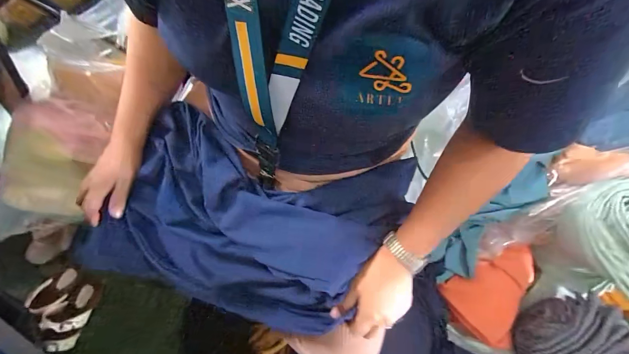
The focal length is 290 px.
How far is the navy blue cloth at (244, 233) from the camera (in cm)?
41.6
